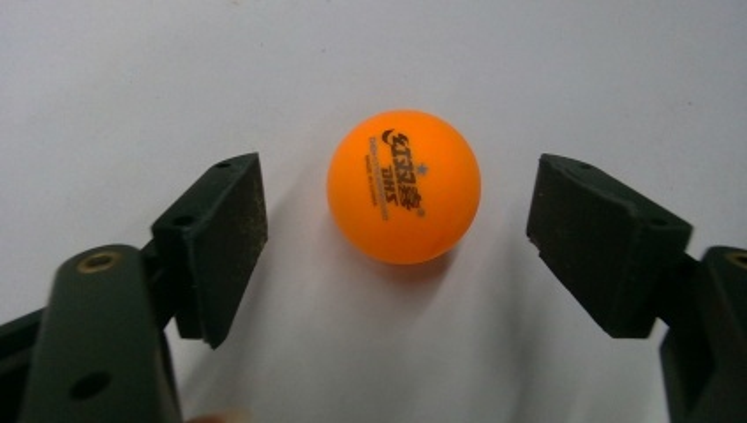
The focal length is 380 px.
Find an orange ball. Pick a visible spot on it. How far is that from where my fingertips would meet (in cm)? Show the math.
Where the fingertips would meet: pixel (389, 194), depth: about 10.8 cm
Orange ball: pixel (402, 177), depth: about 8.3 cm
Ahead = object depth - fingertip depth = 8.3 - 10.8 = -2.5 cm
Right of the fingertips: about 0.2 cm
Down from the fingertips: about -0.3 cm
Total distance = sqrt(ahead^2 + right^2 + down^2) = sqrt((-2.5)^2 + 0.2^2 + (-0.3)^2) = 2.5 cm
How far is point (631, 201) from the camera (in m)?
0.072
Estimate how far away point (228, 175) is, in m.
0.090
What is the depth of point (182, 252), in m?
0.070
